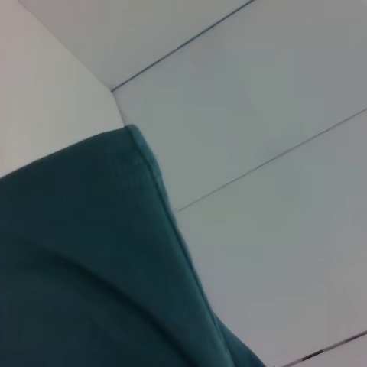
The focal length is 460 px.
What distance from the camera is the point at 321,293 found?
0.909 m

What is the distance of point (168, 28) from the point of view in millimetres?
1132

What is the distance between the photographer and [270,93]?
3.520 feet

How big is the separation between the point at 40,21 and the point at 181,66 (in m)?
0.359

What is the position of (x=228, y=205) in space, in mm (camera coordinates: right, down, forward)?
(100, 49, 1038)

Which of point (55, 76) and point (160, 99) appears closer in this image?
point (55, 76)

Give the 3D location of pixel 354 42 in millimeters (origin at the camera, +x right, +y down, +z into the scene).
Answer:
(368, -305, 1028)

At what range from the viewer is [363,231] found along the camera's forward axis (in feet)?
2.991

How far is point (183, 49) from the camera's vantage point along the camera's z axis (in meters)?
1.191

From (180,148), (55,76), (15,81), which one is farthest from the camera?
(180,148)

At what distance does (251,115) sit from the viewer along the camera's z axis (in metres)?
1.076

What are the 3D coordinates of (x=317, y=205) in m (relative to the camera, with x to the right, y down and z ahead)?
(0.273, 0.045, 0.962)

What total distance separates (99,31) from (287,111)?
462 mm

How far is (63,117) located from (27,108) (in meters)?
0.122

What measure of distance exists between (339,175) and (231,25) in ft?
1.531

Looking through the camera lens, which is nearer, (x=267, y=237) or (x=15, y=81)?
(x=15, y=81)

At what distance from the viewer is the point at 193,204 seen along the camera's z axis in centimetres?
107.2

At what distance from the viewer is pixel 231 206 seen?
3.397ft

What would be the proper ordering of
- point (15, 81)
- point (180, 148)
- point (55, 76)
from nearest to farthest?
1. point (15, 81)
2. point (55, 76)
3. point (180, 148)

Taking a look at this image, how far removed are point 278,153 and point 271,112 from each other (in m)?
0.099

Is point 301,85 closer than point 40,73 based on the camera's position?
No

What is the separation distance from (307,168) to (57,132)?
1.704 feet

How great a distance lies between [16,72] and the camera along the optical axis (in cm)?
77.5
